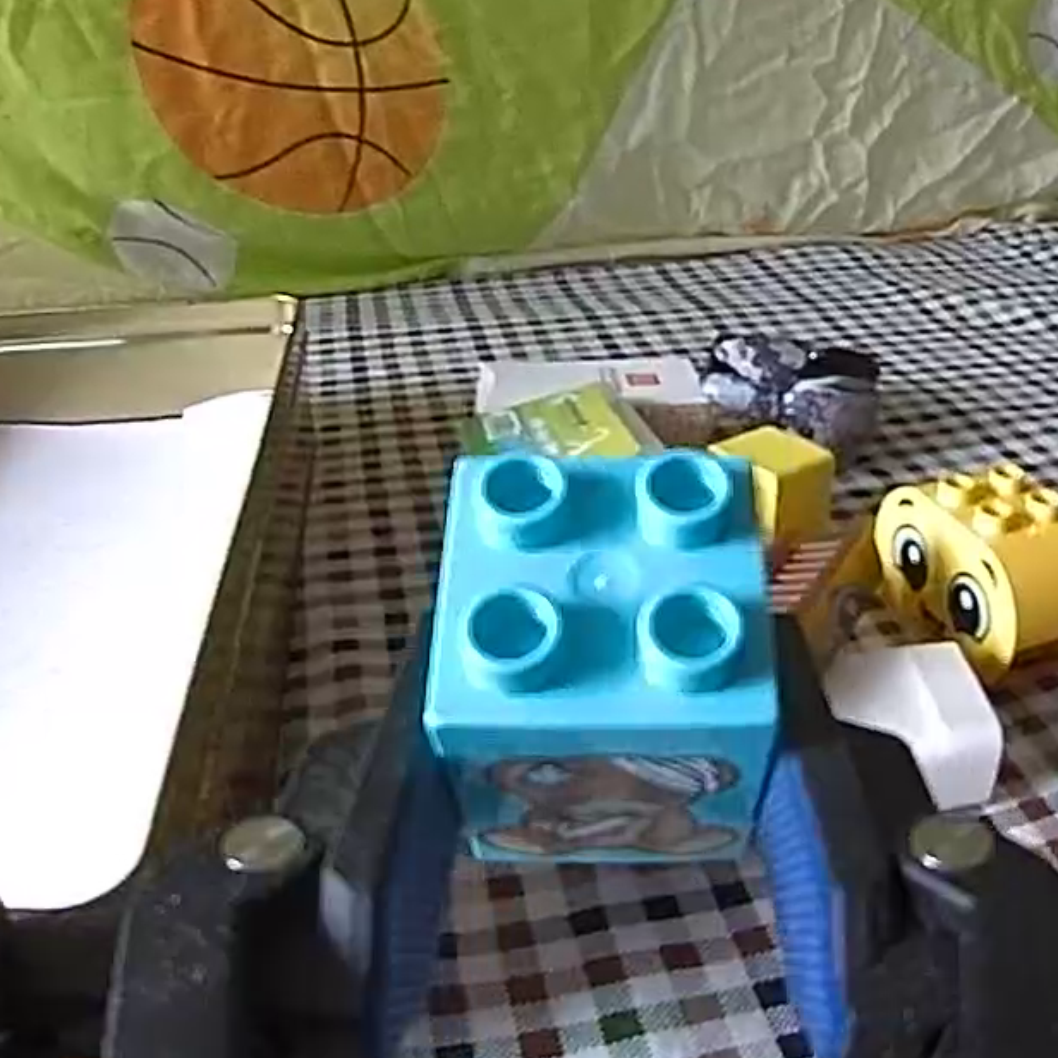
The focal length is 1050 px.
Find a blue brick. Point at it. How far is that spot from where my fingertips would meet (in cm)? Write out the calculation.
Where the fingertips would meet: pixel (603, 652), depth ≈ 13.1 cm
Blue brick: pixel (601, 674), depth ≈ 9.0 cm
Forward = object depth - fingertip depth = 9.0 - 13.1 = -4.1 cm
Right of the fingertips ≈ 0.0 cm
Down from the fingertips ≈ -0.9 cm
Distance = √(forward² + right² + down²) = √((-4.1)² + 0.0² + (-0.9)²) = 4.2 cm
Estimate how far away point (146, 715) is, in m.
0.216
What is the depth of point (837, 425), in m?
0.334
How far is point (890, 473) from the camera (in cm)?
34.9
